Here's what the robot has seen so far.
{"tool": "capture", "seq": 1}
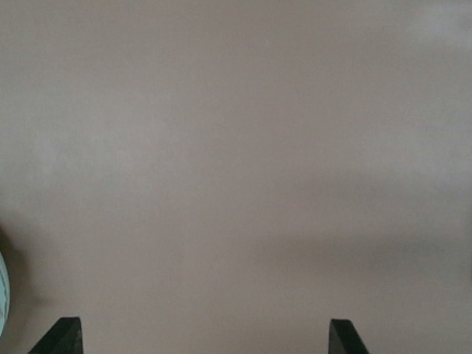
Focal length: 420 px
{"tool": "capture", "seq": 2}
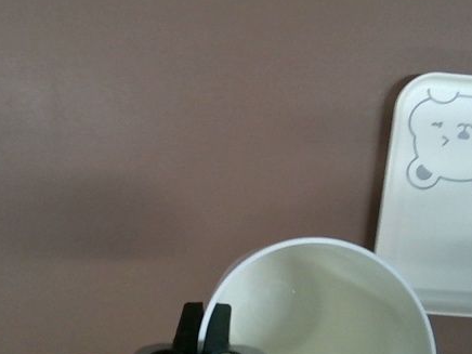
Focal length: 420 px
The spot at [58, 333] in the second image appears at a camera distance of 41.0 cm.
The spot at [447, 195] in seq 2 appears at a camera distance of 38.8 cm.
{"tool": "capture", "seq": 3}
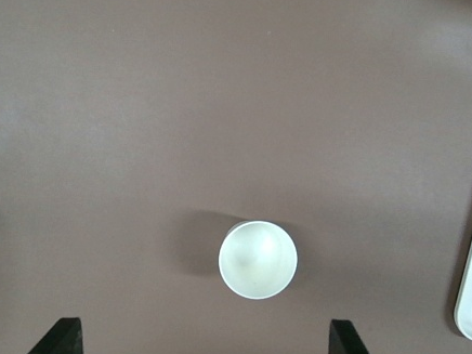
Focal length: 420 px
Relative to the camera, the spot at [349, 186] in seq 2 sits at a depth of 39.0 cm.
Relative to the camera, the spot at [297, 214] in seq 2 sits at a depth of 39.4 cm.
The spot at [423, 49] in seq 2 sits 37.2 cm from the camera.
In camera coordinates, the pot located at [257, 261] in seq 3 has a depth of 48.5 cm.
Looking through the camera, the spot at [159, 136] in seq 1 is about 53.0 cm away.
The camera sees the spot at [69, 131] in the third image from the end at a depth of 52.9 cm.
